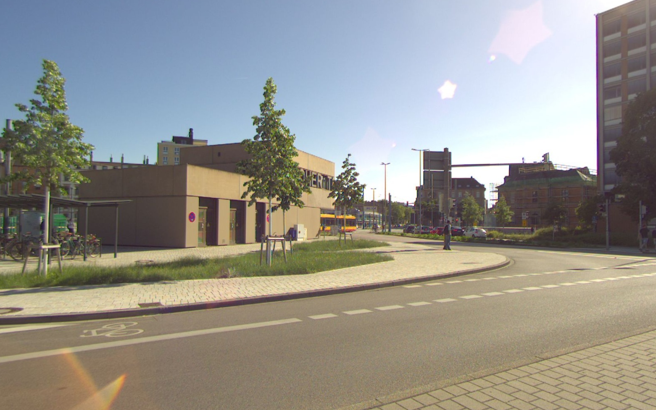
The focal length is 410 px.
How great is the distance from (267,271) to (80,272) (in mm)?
4996

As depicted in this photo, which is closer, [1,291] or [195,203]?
[1,291]

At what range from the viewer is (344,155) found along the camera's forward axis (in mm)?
26817

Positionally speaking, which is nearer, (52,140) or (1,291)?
(1,291)

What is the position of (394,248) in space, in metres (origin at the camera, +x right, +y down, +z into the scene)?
(3.57, 2.27, 22.39)

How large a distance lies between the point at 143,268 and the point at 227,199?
544 inches

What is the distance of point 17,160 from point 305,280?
8.64 m

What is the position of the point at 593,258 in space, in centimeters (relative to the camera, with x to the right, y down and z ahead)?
(1078, 210, 1713)

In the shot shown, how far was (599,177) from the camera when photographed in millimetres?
74355

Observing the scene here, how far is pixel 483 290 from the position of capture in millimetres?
8772

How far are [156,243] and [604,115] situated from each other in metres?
79.0

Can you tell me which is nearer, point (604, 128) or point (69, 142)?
point (69, 142)

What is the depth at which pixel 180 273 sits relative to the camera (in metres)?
11.3

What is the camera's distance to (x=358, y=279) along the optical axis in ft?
32.4

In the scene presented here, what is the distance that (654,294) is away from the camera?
8.32m

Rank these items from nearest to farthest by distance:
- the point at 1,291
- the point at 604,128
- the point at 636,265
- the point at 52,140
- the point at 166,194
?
the point at 1,291 < the point at 52,140 < the point at 636,265 < the point at 166,194 < the point at 604,128

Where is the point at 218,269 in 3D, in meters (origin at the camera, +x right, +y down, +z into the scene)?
(-3.25, 1.83, 12.16)

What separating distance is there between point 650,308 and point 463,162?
20638mm

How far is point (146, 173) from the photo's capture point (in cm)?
2408

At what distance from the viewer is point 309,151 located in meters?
38.2

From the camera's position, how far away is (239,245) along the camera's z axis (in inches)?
943

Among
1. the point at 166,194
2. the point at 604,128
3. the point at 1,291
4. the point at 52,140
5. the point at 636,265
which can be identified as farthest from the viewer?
the point at 604,128

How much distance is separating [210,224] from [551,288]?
2055 cm
